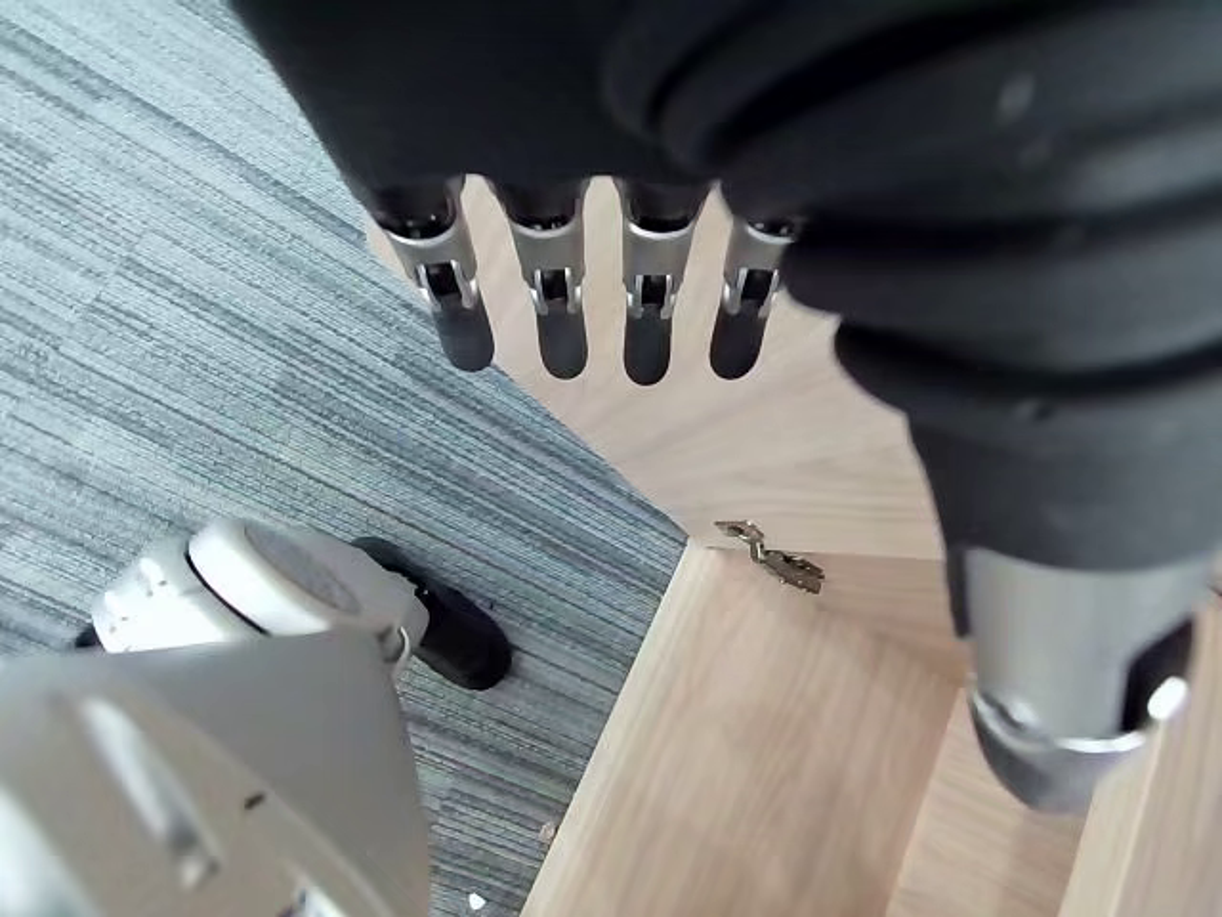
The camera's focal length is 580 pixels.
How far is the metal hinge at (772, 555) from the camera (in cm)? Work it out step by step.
Real size ≈ 10.5 cm
Endpoints: (719, 521), (820, 586)
Size in pixels = √((820 − 719)² + (586 − 521)²) = 120 px
Depth = focal length × real size / size in pixels = 580 × 10.5 / 120 = 50.8 cm
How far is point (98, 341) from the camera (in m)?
0.490
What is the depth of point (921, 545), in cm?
33.4
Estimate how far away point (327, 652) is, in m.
0.229
